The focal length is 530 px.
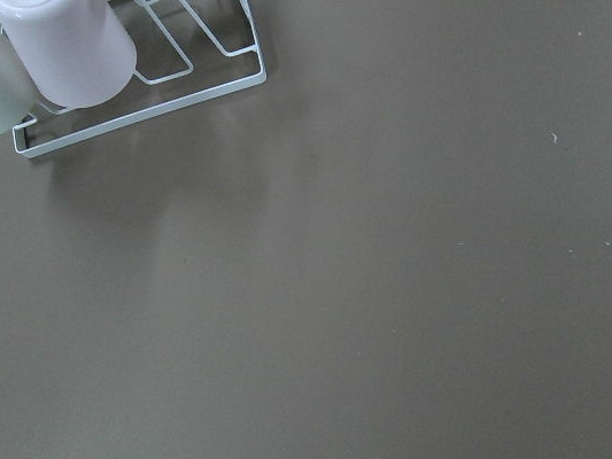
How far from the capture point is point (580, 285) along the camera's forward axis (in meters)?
0.380

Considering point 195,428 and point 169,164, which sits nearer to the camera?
point 195,428

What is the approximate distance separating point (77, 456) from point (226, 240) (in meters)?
0.204

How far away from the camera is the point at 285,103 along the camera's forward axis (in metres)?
0.439

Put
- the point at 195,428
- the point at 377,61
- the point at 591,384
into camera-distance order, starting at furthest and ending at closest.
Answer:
1. the point at 377,61
2. the point at 195,428
3. the point at 591,384

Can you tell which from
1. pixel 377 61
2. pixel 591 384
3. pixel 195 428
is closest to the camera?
pixel 591 384

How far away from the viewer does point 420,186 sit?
1.345ft

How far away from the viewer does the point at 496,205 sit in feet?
1.308

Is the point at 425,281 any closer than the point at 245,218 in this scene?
Yes

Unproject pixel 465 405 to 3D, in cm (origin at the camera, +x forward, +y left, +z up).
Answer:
(37.7, -11.1, -12.3)

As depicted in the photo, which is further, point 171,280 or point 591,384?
point 171,280

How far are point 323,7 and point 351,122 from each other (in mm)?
107

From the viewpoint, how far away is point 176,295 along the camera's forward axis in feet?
1.390

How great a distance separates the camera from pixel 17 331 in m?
0.439

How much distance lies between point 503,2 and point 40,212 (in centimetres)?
42.1

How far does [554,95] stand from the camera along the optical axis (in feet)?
1.335

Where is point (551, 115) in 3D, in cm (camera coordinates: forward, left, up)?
(40.5, -18.4, 8.6)

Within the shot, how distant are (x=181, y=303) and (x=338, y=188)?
15.3 centimetres

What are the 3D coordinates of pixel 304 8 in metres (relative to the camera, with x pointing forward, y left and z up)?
(0.452, 0.001, 0.188)

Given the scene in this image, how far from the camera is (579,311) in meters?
0.377

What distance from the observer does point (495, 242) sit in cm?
39.4

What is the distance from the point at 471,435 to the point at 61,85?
0.367 metres

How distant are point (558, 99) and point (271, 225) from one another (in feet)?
0.779
